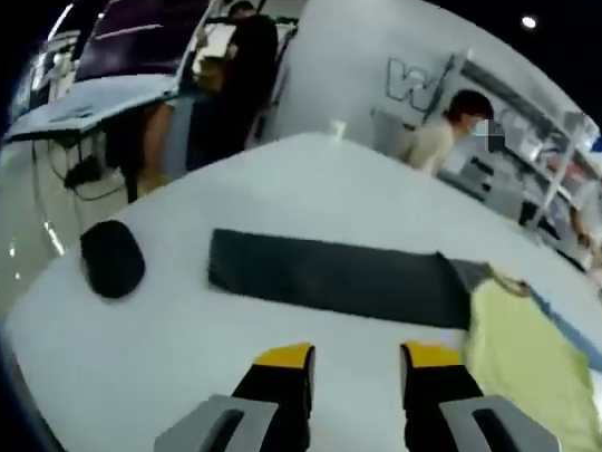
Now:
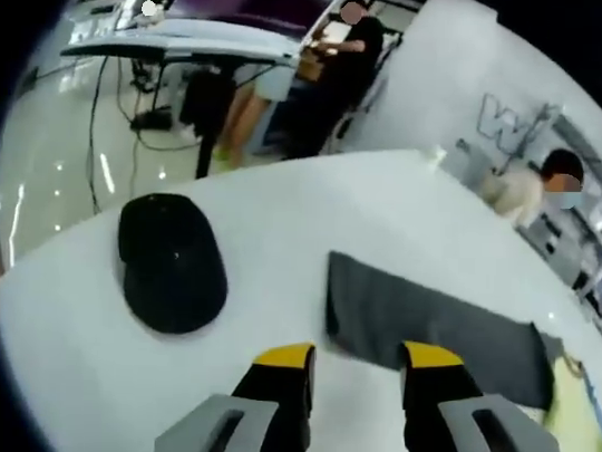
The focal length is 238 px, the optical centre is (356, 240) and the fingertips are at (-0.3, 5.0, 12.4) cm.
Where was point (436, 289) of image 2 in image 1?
[317, 240]
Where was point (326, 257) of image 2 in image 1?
[211, 234]
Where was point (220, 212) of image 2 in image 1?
[141, 226]
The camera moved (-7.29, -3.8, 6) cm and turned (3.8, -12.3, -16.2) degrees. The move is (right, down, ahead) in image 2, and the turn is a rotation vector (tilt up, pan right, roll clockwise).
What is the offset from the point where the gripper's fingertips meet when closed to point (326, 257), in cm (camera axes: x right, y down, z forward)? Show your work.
Match in image 1: (211, 234)
Lens distortion: too large to triangulate
Depth ~ 19.7 cm
Right of the camera = (x - centre x) * depth / focal length = (326 - 356) * 19.7 / 238 = -2.5 cm
Down from the camera = (y - centre y) * depth / focal length = (257 - 240) * 19.7 / 238 = 1.4 cm
Offset = (right, down, depth) - fingertips = (-2.5, 1.4, 19.7) - (-0.3, 5.0, 12.4) = (-2.2, -3.6, 7.3) cm
Between the fingers? no
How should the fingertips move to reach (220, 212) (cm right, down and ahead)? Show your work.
Match in image 1: (141, 226)
Lens distortion: too large to triangulate
Depth ~ 17.1 cm
Right of the camera ~ -11.2 cm
Down from the camera ~ -2.3 cm
Offset = (right, down, depth) - fingertips = (-11.2, -2.3, 17.1) - (-0.3, 5.0, 12.4) = (-10.9, -7.3, 4.7) cm
Between the fingers? no
